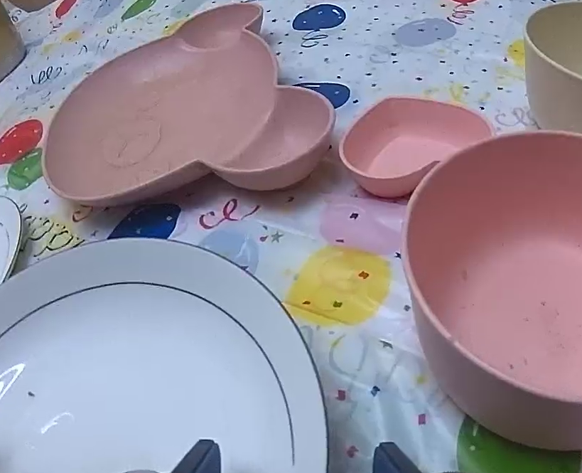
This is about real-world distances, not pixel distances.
**Distance between the spot at column 195, row 9 and the spot at column 208, row 24 please**
Around 4.5 inches.

**Please tell me whether the spot at column 142, row 87 or the spot at column 563, row 357 is farther from the camera.**
Farther: the spot at column 142, row 87

**The spot at column 327, row 227 or the spot at column 568, row 348, which one's closer?**
Looks like the spot at column 568, row 348.

**Calculate the distance from the spot at column 300, row 123 to the spot at column 563, row 357.**
I get 6.8 inches.

**Camera distance of the spot at column 300, row 123?**
That's 10.8 inches.

